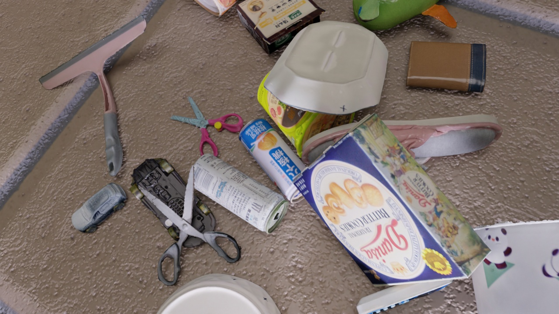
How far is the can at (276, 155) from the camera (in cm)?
60.1
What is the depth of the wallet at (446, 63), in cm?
63.3
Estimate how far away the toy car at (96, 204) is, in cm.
62.6
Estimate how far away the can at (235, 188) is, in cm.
58.8
